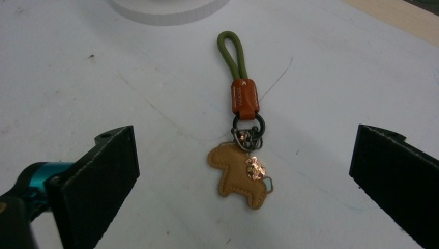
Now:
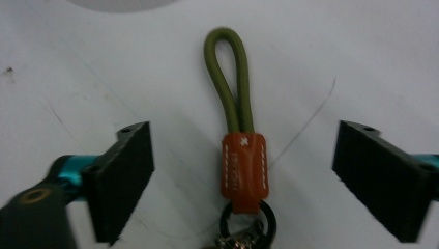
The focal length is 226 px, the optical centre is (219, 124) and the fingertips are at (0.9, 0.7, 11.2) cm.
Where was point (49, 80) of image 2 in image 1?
[118, 61]
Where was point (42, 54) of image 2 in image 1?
[114, 47]
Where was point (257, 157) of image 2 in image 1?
[252, 90]
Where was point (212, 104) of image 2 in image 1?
[223, 70]
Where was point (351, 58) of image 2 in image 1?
[300, 47]
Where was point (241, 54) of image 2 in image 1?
[239, 44]
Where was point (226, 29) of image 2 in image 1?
[229, 32]
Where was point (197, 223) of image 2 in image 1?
[217, 132]
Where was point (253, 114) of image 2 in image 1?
[247, 75]
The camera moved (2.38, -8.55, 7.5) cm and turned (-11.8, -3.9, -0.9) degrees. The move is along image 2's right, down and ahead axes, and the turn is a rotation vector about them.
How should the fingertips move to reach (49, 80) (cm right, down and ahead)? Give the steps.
Same point in image 1: (118, 61)
Lens distortion: small
With the camera's turn undone = (118, 61) rotated by (11.8, 3.9, 0.9) degrees = (130, 8)
Parallax in x = 130 - 49 = 81 px
Pixels from centre = 130 - 219 = -89 px
Depth = (focal length · move right - pixels from centre · move ahead) / parallax = (226 · 2.38 - (-89) · 7.5) / 81 = (537.88 - (-667.5)) / 81 = 1205.38 / 81 = 14.9 cm
Right of the camera ≈ -11.4 cm
Down from the camera ≈ -2.9 cm
Offset = (right, down, depth) - fingertips = (-11.4, -2.9, 14.9) - (0.9, 0.7, 11.2) = (-12.3, -3.6, 3.7) cm
Between the fingers? no
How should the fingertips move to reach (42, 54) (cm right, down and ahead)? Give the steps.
Same point in image 1: (114, 47)
Lens distortion: small
With the camera's turn undone = (114, 47) rotated by (11.8, 3.9, 0.9) degrees = (125, -8)
Parallax in x = 125 - 42 = 83 px
Pixels from centre = 125 - 219 = -94 px
Depth = (focal length · move right - pixels from centre · move ahead) / parallax = (226 · 2.38 - (-94) · 7.5) / 83 = (537.88 - (-705)) / 83 = 1242.88 / 83 = 15.0 cm
Right of the camera = (x - centre x) · depth / focal length = (42 - 219) · 15.0 / 226 = -11.7 cm
Down from the camera = (y - centre y) · depth / focal length = (54 - 124) · 15.0 / 226 = -4.6 cm
Offset = (right, down, depth) - fingertips = (-11.7, -4.6, 15.0) - (0.9, 0.7, 11.2) = (-12.6, -5.3, 3.8) cm
Between the fingers? no
